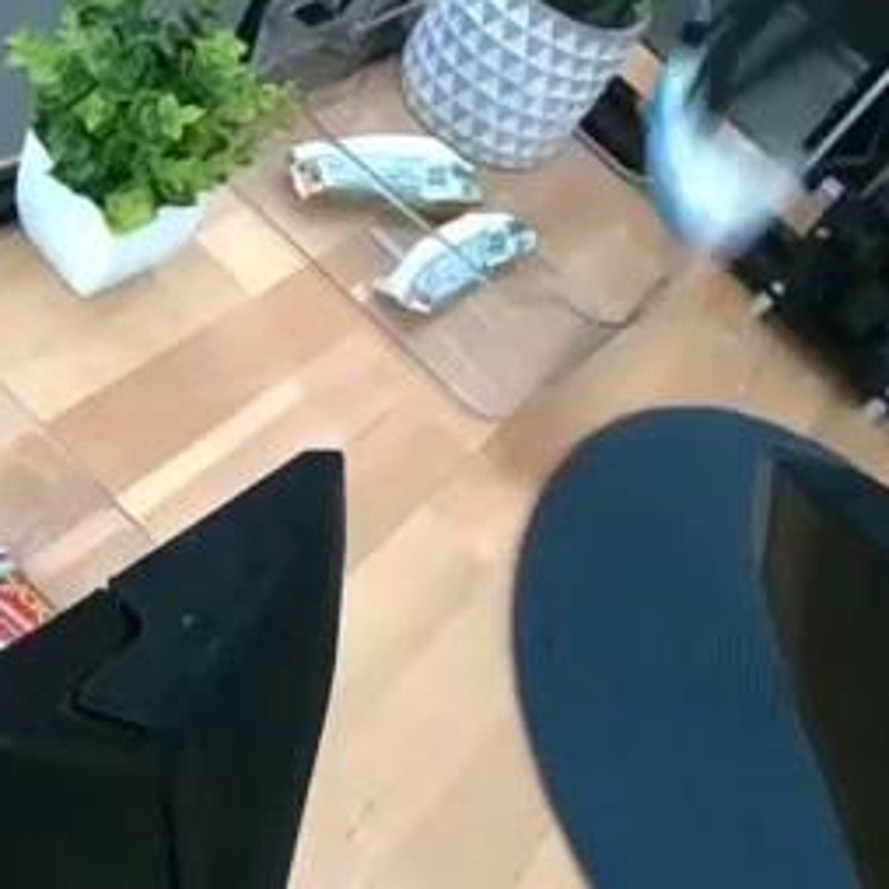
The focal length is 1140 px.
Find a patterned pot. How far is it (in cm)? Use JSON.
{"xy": [509, 64], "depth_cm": 73.0}
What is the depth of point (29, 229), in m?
0.560
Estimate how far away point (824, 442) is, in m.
0.764
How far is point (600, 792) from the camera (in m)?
0.518
